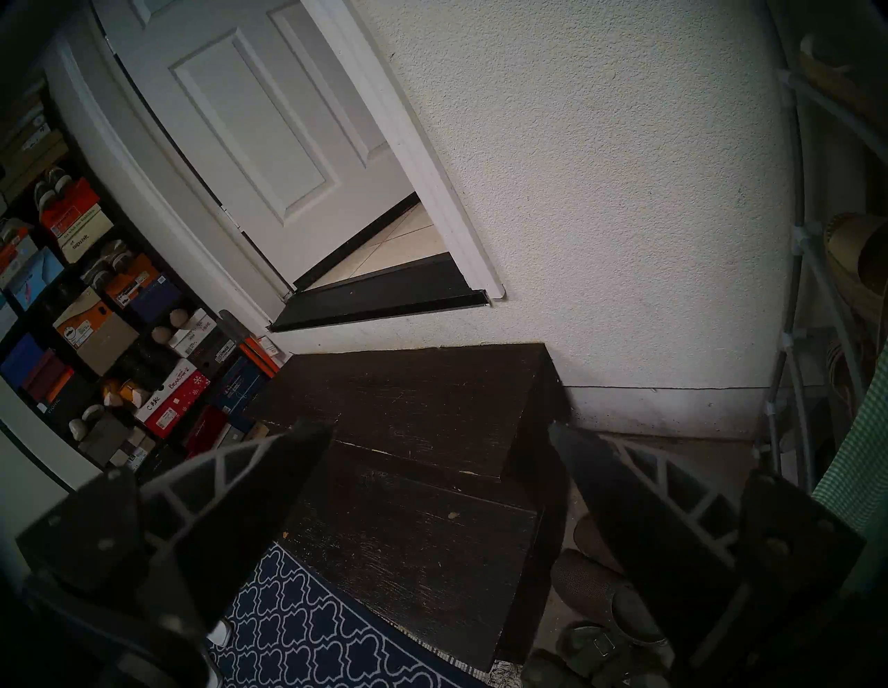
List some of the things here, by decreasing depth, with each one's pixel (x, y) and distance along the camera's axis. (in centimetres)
1. red shoe box: [202, 438], 120.4 cm
2. red shoe box: [161, 413], 107.2 cm
3. white door: [254, 96], 89.7 cm
4. blue patterned rug: [291, 628], 78.4 cm
5. dark wooden step: [437, 502], 70.1 cm
6. dark sandal: [588, 538], 63.3 cm
7. dark sandal: [605, 598], 51.7 cm
8. dark sandal: [585, 647], 49.2 cm

